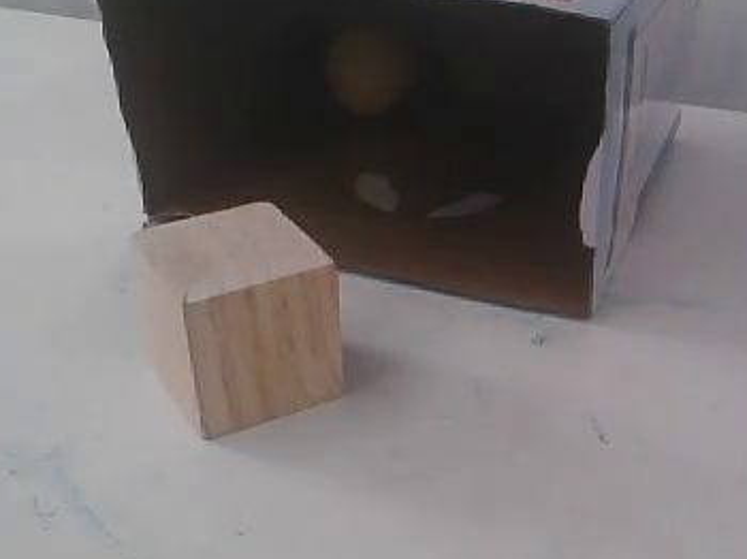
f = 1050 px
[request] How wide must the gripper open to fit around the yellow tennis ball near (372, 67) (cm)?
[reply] 3.7 cm
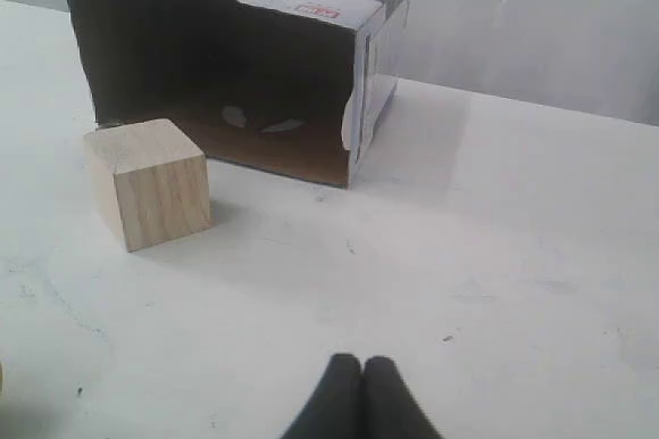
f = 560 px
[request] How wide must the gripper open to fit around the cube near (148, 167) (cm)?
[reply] 7.8 cm
